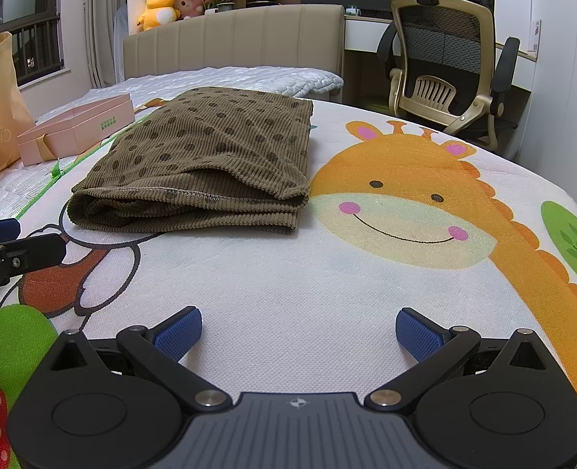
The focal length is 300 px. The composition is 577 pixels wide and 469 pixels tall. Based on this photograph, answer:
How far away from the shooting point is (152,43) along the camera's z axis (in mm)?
1443

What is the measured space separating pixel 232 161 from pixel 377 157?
18.2 centimetres

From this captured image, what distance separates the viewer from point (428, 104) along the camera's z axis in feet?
3.257

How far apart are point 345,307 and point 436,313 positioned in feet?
0.181

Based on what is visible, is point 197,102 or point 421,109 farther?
point 421,109

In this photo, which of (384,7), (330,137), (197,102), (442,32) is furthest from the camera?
(384,7)

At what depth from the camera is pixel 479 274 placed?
17.7cm

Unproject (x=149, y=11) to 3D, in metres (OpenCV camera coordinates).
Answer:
(-0.973, -1.538, 1.463)

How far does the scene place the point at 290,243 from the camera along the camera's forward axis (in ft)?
0.691

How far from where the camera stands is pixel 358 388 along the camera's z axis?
12.3 centimetres

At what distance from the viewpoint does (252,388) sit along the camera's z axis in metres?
0.125

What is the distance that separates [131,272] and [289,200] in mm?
127

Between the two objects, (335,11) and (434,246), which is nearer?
(434,246)

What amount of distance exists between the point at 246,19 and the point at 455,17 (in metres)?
0.983

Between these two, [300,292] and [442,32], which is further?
[442,32]

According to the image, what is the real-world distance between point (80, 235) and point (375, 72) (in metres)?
1.561

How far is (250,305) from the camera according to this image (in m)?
0.166

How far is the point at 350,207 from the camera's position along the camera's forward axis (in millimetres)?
246

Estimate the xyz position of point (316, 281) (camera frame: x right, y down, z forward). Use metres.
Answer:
(0.017, 0.029, 0.181)

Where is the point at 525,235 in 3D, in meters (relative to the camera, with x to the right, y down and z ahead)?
(0.211, 0.000, 0.205)

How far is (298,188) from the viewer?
223 millimetres

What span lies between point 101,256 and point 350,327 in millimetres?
189

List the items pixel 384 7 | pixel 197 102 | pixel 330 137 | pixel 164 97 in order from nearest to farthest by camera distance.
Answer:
pixel 197 102, pixel 330 137, pixel 164 97, pixel 384 7
